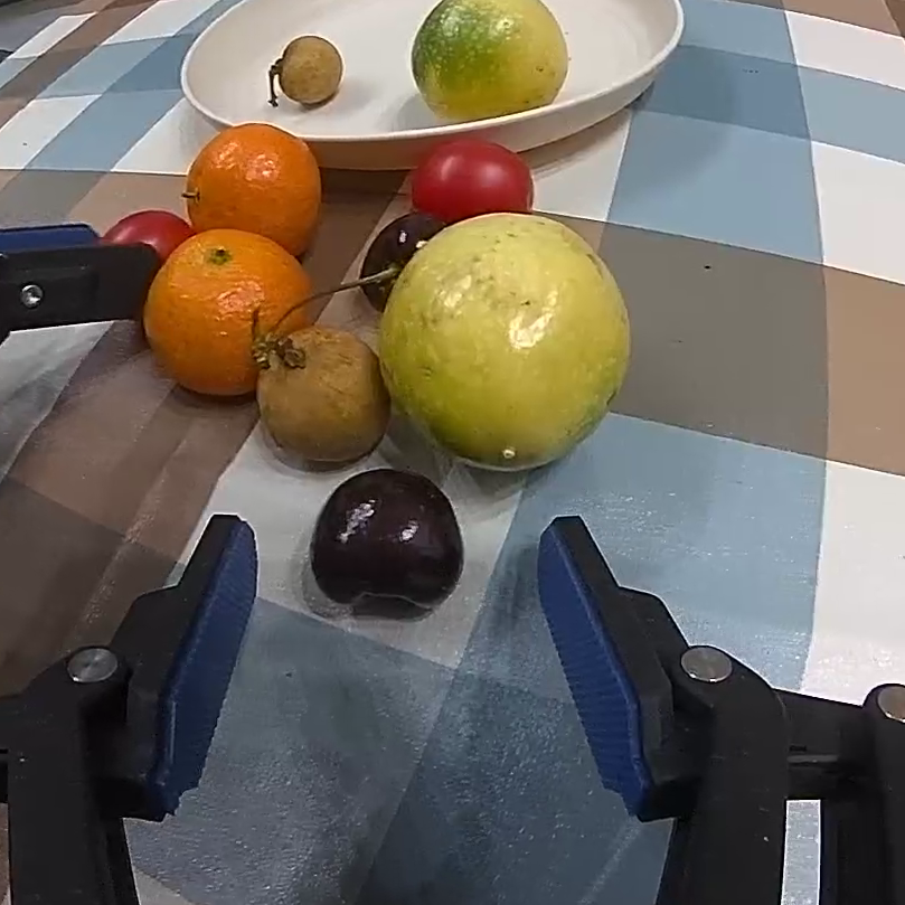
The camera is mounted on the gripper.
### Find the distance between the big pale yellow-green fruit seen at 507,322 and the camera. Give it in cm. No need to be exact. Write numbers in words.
Eleven centimetres.

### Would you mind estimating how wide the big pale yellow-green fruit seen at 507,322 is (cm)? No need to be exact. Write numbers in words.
Four centimetres.

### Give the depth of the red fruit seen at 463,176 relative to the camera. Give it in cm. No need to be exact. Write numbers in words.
Seventeen centimetres.

